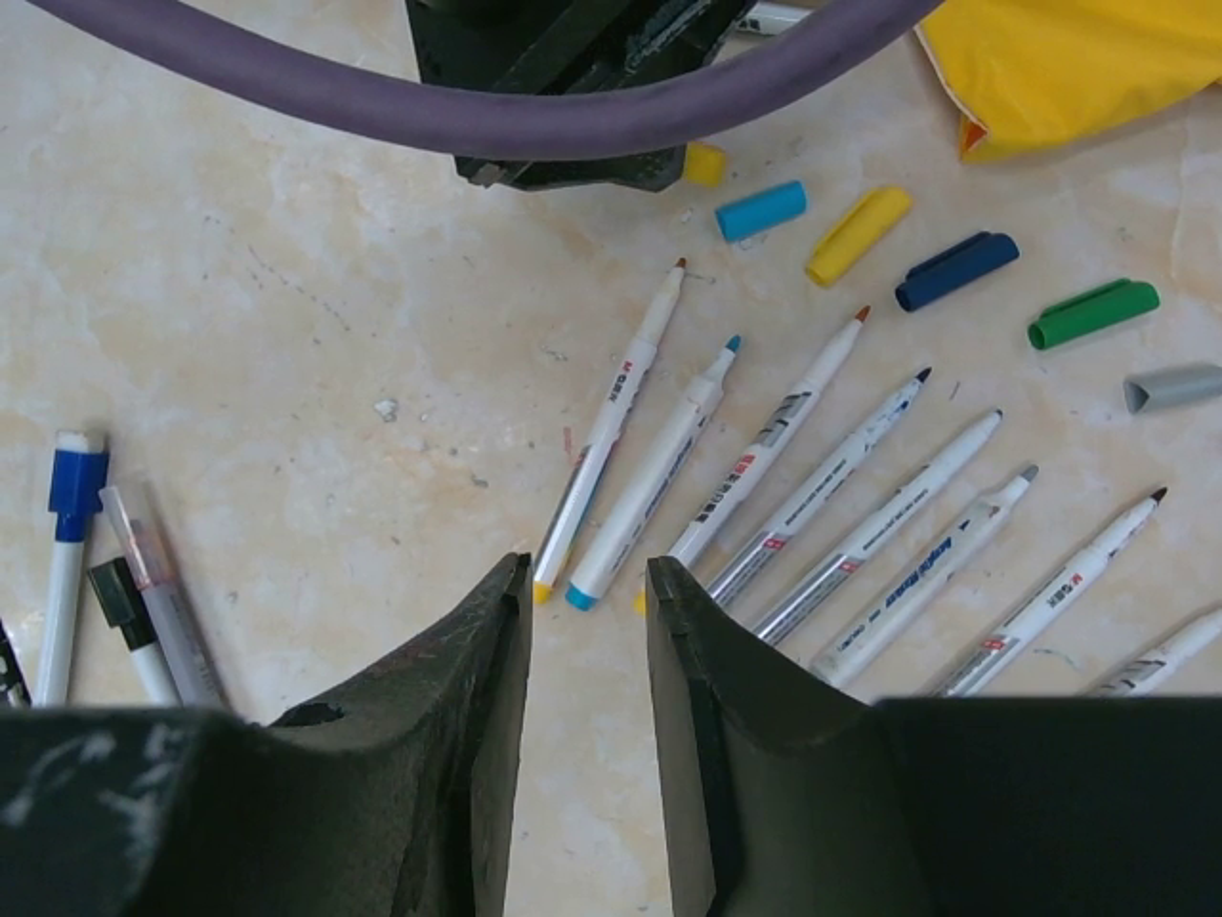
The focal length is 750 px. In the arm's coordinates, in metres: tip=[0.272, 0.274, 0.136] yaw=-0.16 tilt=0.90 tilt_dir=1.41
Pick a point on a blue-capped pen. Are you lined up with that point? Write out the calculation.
Blue-capped pen: pixel (83, 459)
Going straight down, the gripper lands at: (595, 529)
Offset right in the picture ≈ -0.183 m
Offset up in the picture ≈ 0.025 m
Picture right, in the arm's axes = (cos(yaw), sin(yaw)) = (cos(-0.16), sin(-0.16)) = (0.987, -0.159)
Picture up, in the arm's axes = (-sin(yaw), cos(yaw)) = (0.159, 0.987)
Move = offset right × picture right + offset up × picture up = -0.183 × (0.987, -0.159) + 0.025 × (0.159, 0.987) = (-0.177, 0.054) m
Target = tip + move = (0.272, 0.274) + (-0.177, 0.054) = (0.095, 0.328) m
Distance to move = √((-0.177)² + 0.054²) = 0.185 m
Lined up (within 0.02 m)? 0.185 ≥ 0.02, so no
